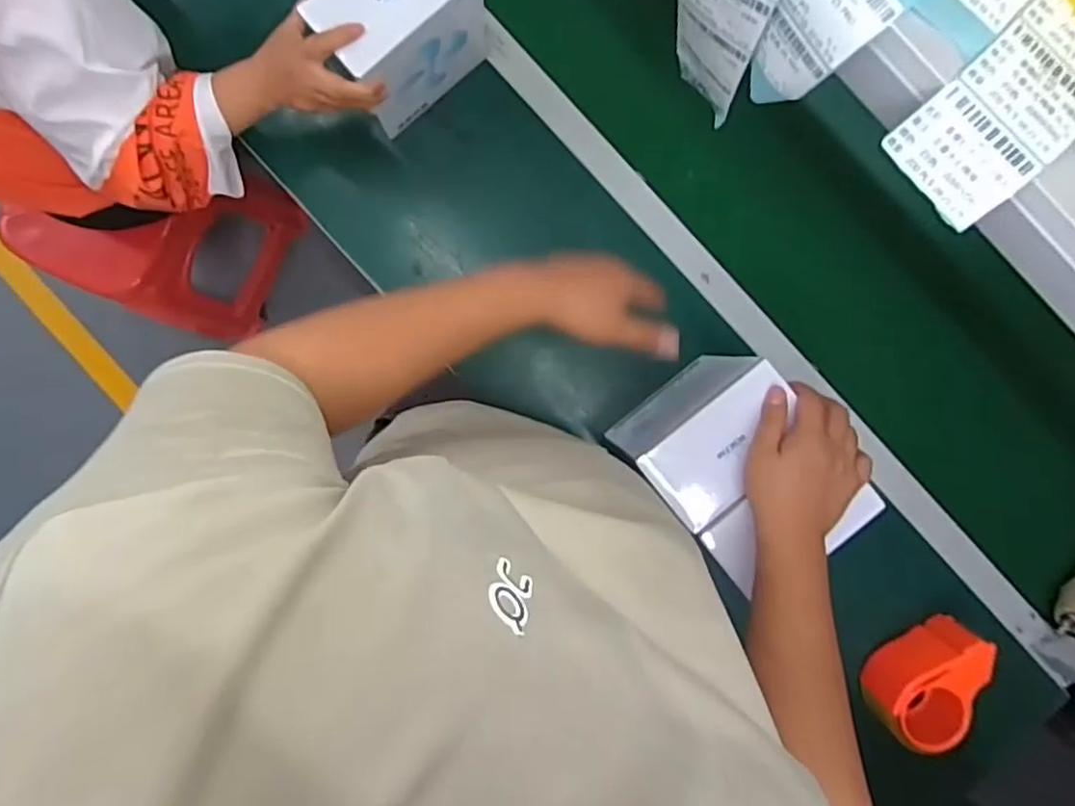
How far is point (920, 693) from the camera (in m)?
0.725
